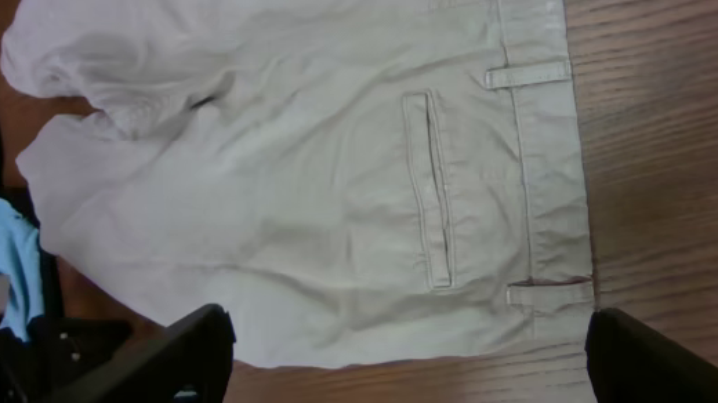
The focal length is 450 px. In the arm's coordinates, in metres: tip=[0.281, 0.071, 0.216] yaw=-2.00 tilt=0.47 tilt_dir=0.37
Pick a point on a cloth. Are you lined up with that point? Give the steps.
Cloth: at (316, 177)
Where the gripper would land: (523, 184)
Error right in the picture ≈ -0.165 m
Error up in the picture ≈ -0.004 m
Picture right, in the arm's axes = (cos(yaw), sin(yaw)) = (cos(-2.00), sin(-2.00)) = (-0.416, -0.909)
Picture up, in the arm's axes = (-sin(yaw), cos(yaw)) = (0.909, -0.416)
Move = error right · picture right + error up · picture up = -0.165 · (-0.416, -0.909) + (-0.004) · (0.909, -0.416) = (0.065, 0.152) m
Target = tip + move = (0.281, 0.071) + (0.065, 0.152) = (0.346, 0.223) m
Distance to move = √(0.065² + 0.152²) = 0.165 m
Lined up (within 0.02 m)? 0.165 ≥ 0.02, so no
